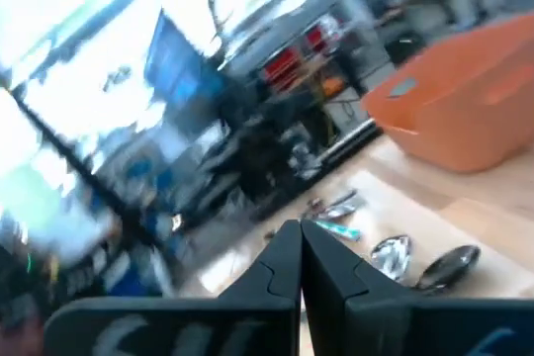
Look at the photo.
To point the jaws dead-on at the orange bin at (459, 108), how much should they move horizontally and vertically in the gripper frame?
0.207 metres to the right; 0.005 metres up.

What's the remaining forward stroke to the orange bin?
About 0.273 metres.

